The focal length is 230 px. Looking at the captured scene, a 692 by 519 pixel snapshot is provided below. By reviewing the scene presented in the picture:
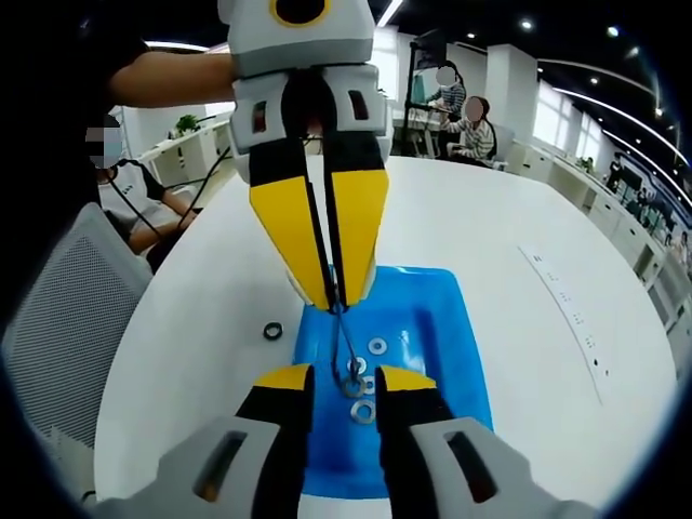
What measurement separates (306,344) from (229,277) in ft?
0.51

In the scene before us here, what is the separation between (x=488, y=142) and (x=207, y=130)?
3.50 meters

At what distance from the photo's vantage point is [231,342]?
7.41 inches

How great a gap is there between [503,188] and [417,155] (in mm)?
1875

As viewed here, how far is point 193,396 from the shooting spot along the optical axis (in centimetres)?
14.1

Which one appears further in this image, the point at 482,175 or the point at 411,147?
the point at 411,147

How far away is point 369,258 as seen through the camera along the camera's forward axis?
75 millimetres

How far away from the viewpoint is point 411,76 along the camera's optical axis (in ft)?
4.14

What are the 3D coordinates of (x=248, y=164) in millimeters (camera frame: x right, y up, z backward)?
(-42, 41, -83)

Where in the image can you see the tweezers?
[343, 342]

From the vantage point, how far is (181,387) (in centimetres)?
14.4

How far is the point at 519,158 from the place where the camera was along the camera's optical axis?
2.55 metres

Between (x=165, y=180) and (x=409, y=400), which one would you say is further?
(x=165, y=180)

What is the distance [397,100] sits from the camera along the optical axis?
3155 millimetres

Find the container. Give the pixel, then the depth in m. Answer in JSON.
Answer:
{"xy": [434, 313], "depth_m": 0.202}

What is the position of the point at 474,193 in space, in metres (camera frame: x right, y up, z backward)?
(0.298, 0.168, -0.462)

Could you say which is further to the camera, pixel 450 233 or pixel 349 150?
pixel 450 233

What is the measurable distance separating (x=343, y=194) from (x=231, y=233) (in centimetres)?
30.6

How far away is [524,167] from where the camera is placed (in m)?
2.66
